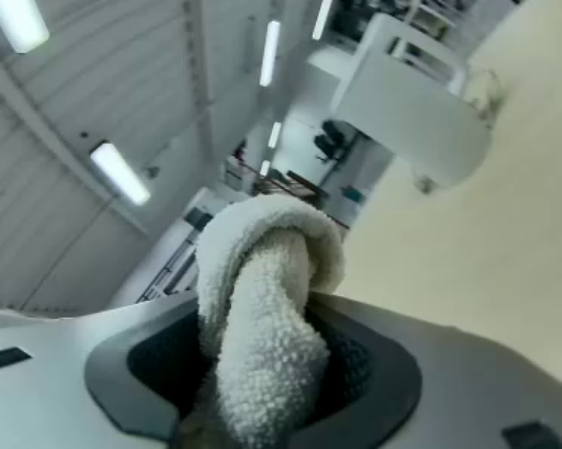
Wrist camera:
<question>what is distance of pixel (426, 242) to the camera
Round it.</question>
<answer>About 0.34 m.</answer>
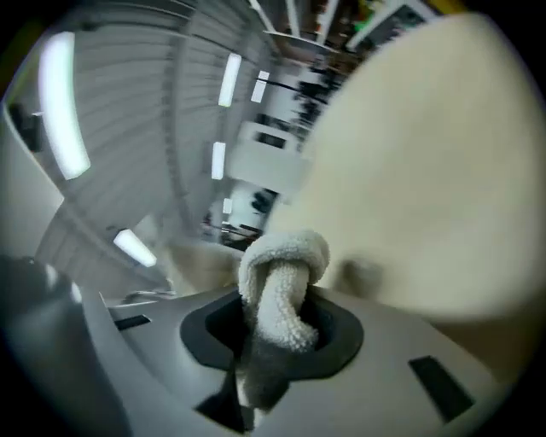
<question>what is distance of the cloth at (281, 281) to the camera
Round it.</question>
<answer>About 0.07 m.</answer>
